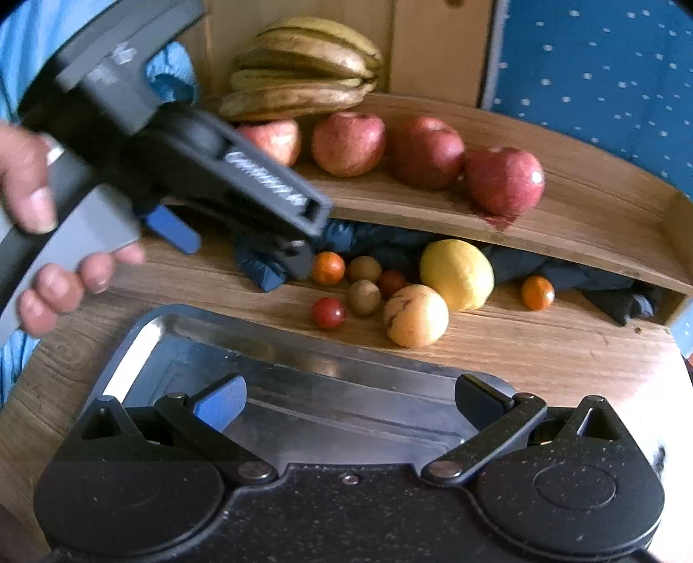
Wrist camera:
i need the depth for the orange tomato at column 328, row 267
Answer in millimeters. Leave out the unit.
267

the depth at the red cherry tomato at column 328, row 313, in millimeters? Leave out the unit.
241

Give the depth of the steel tray at column 143, row 342 relative to the camera. Answer in millimeters. Leave out the unit.
219

Is the point at column 584, row 272 further away from the camera than the pale streaked fruit at column 416, row 315? (Y/N)
Y

Which of these is closer to the viewer: the point at column 292, row 488 or the point at column 222, row 297?
point at column 292, row 488

Need depth of the wooden shelf at column 563, row 217 from the camera. Answer in millimeters. Leave out the unit.
258

Distance between the red cherry tomato at column 328, row 313 and the lemon at column 457, row 274 please
Answer in millimeters. Leave out the unit.
102

is the lemon at column 457, row 274 further away than 300 mm from cam
(Y/N)
N

